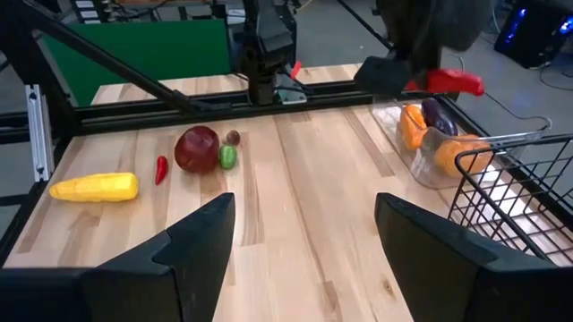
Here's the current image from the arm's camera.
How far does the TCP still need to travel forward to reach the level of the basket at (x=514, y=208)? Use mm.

269 mm

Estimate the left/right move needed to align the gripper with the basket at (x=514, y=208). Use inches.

12.7 in to the right

